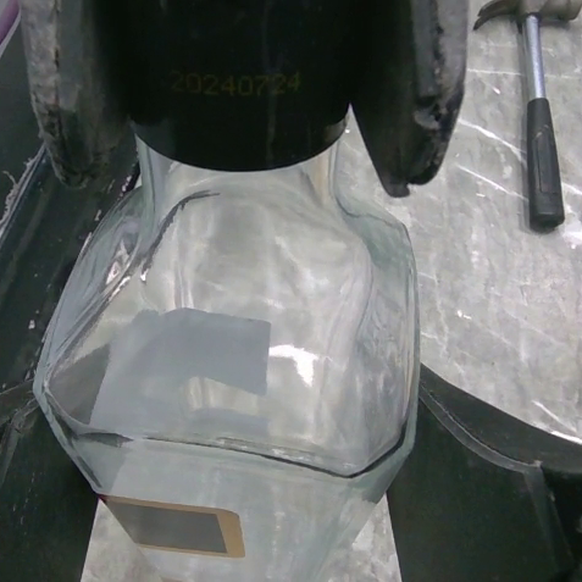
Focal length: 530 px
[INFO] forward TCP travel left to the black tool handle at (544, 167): 0.165 meters
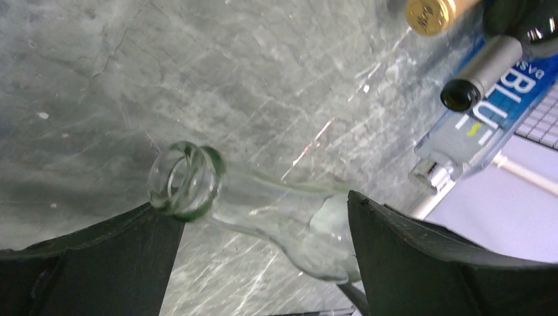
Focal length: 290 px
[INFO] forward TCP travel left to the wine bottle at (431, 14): 0.084 meters
